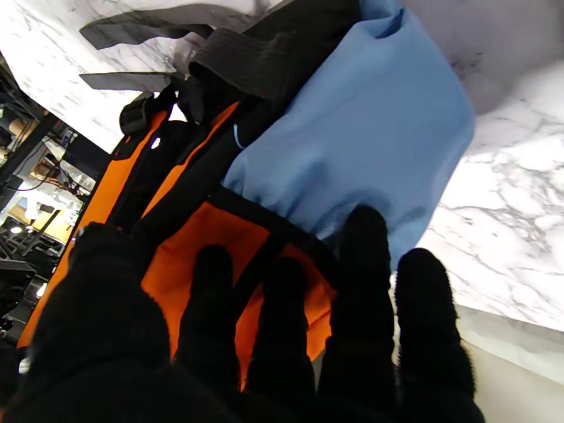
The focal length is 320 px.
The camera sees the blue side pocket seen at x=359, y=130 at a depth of 5.0 inches.
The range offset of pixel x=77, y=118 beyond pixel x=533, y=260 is 17.5 inches.
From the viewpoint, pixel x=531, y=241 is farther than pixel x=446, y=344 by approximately 5.9 inches.
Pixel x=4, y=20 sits 17.6 inches from the camera.
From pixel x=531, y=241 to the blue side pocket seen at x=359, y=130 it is 8.4 inches.
